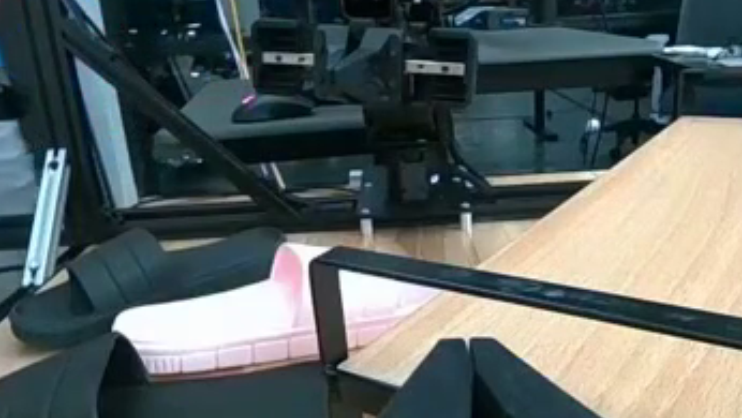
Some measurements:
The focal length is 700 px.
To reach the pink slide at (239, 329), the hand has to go left.
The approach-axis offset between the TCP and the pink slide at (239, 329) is 35 centimeters.
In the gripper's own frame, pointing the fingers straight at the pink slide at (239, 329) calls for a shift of 13 centimeters left and 18 centimeters down.
